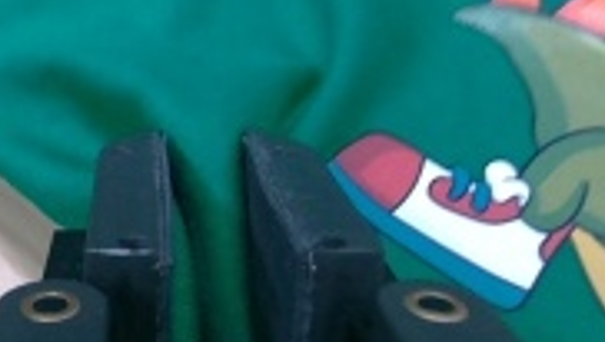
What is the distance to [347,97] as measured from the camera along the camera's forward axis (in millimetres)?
137

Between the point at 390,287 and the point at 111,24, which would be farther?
the point at 111,24

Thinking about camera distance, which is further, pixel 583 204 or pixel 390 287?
pixel 583 204

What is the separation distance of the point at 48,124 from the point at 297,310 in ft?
0.255

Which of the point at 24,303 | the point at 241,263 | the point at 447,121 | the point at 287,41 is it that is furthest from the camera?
the point at 287,41

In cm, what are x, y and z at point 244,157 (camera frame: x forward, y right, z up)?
(11.8, -1.0, 0.2)

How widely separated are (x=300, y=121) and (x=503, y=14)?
0.050 meters

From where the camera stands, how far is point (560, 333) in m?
0.110

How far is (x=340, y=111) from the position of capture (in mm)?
134

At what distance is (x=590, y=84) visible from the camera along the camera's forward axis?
0.153 meters

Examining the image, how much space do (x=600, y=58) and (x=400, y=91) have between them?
0.043 metres

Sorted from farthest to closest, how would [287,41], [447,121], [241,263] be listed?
[287,41] → [447,121] → [241,263]

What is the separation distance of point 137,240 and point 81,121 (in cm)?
6.7

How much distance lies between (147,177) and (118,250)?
1.9 centimetres

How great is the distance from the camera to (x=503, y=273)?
129 millimetres

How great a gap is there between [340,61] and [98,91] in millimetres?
48

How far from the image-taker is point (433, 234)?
114 millimetres

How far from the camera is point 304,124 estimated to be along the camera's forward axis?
0.132 metres

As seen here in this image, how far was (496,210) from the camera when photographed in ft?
0.427

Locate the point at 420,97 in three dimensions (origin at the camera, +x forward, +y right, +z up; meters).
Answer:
(0.137, 0.020, 0.013)

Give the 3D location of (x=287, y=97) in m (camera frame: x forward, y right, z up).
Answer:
(0.139, -0.003, 0.014)

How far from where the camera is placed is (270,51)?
15.1 centimetres
